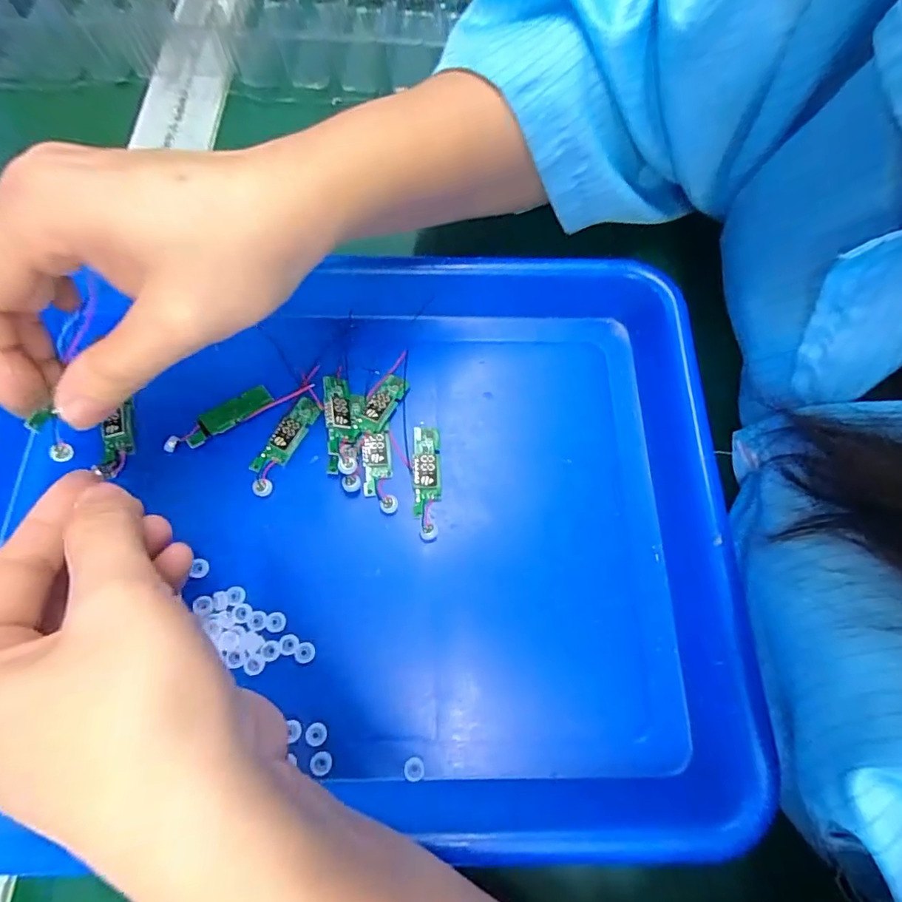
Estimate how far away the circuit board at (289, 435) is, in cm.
23.7
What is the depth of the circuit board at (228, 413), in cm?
23.8
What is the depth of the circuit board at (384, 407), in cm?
24.3
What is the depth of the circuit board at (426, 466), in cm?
23.3
